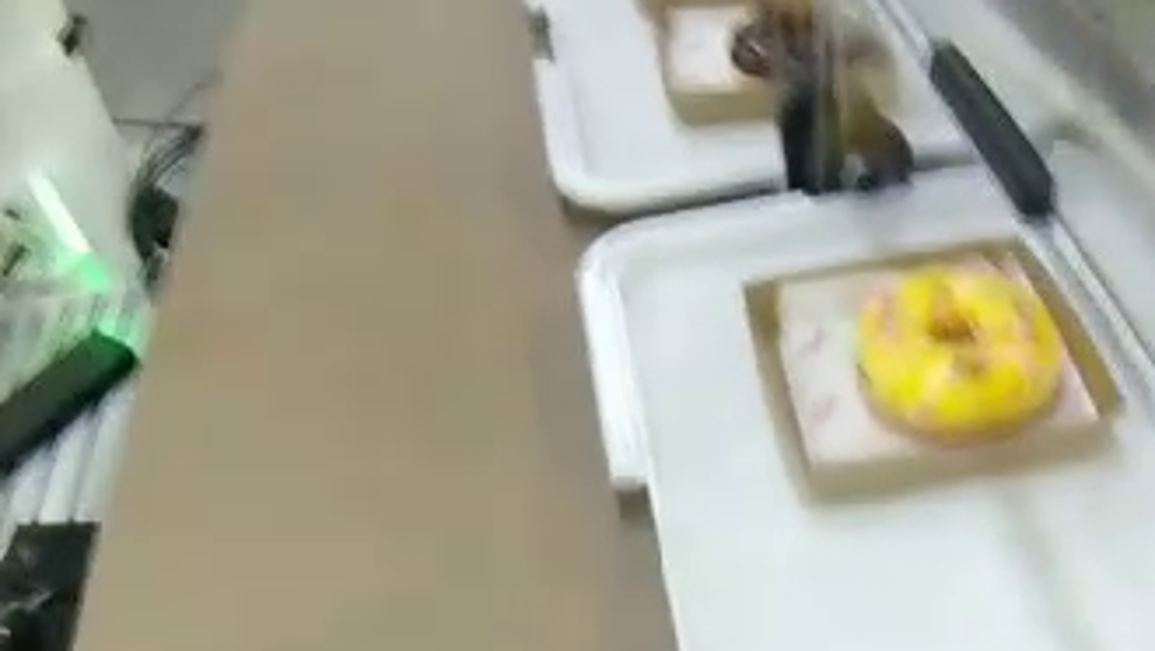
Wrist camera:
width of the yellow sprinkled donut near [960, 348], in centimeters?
About 9.0cm.

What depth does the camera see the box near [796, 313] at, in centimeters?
About 60.1cm.

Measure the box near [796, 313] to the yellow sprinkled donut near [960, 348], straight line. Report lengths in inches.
About 3.7in.

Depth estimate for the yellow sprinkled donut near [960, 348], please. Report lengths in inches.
About 21.0in.

